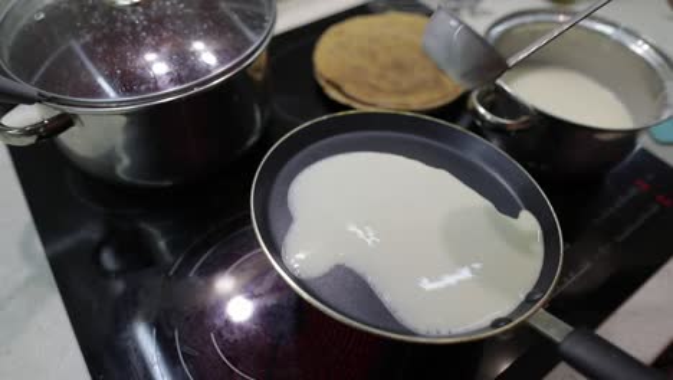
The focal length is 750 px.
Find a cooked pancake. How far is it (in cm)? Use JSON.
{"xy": [381, 64], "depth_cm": 84.3}
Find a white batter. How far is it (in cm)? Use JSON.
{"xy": [413, 239], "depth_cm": 61.5}
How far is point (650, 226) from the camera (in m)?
0.723
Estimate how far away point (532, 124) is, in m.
0.676
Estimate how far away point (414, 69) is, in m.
0.837
